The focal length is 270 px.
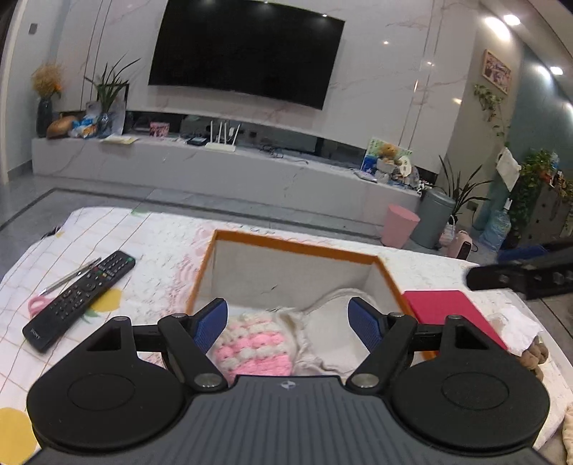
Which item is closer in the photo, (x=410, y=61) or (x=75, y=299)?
(x=75, y=299)

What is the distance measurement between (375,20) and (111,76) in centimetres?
191.4

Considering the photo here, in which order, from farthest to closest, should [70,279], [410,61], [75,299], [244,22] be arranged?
[410,61] → [244,22] → [70,279] → [75,299]

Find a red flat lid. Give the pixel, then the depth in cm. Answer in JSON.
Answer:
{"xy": [444, 309], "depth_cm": 25.6}

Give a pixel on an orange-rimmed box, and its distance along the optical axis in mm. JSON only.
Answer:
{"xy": [297, 245], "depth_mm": 322}

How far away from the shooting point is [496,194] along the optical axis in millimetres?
2098

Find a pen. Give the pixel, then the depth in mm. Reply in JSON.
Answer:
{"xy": [70, 277], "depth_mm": 303}

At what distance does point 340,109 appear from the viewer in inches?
65.57

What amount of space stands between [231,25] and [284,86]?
1.817 feet

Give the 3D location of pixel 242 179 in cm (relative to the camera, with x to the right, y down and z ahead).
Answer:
(-27.4, -37.5, 161.6)

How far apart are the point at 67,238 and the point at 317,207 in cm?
152.8

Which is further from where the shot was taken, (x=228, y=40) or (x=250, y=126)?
(x=250, y=126)

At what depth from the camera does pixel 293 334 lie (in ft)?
0.999

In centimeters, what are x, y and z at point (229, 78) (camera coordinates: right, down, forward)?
(-35.6, -100.7, 142.4)

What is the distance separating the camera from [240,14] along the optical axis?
119.9cm

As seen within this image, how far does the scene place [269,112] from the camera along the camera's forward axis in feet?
5.411

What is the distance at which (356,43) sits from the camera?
4.653ft

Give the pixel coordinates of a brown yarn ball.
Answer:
[535, 354]

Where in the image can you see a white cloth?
(516,329)

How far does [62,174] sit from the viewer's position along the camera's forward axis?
55.72 inches

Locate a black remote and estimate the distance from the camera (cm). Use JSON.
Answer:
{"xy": [81, 295], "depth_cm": 27.6}

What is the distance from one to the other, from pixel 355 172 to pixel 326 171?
10.92 inches

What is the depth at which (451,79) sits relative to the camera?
1539 millimetres
